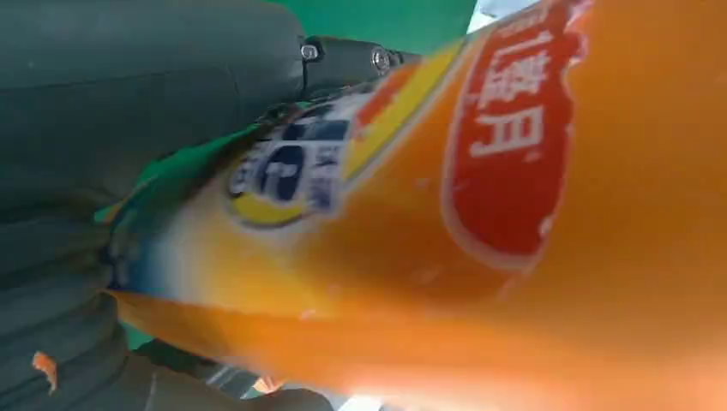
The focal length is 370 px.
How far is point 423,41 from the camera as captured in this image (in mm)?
576

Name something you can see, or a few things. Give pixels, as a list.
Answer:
- label (507, 145)
